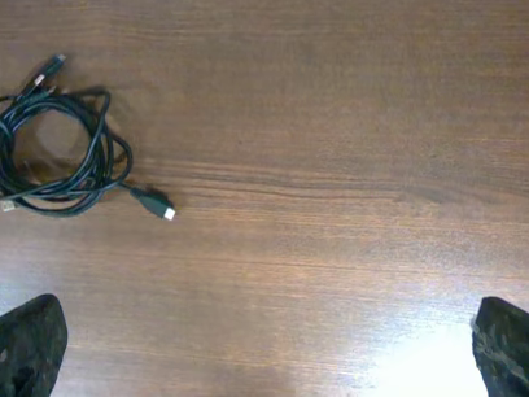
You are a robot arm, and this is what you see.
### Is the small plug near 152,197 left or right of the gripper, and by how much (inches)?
5.1 left

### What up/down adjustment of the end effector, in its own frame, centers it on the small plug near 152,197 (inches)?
5.8 down

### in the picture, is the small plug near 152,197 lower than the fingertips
no

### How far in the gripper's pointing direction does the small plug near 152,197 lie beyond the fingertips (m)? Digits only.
0.319

